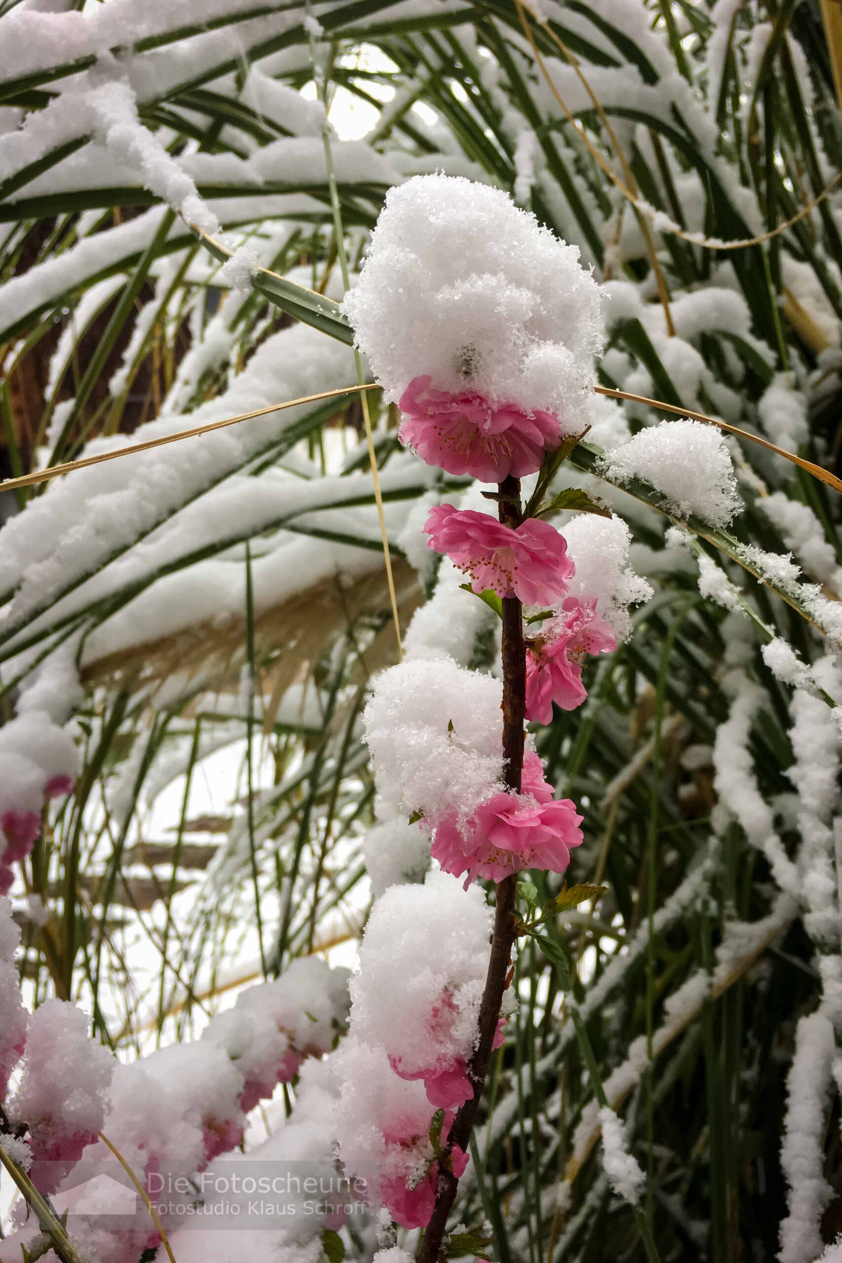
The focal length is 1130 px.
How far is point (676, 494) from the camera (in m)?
0.292
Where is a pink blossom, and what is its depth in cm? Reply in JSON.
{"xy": [475, 432], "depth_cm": 25.7}
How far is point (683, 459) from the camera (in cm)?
29.3
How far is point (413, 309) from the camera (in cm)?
25.9
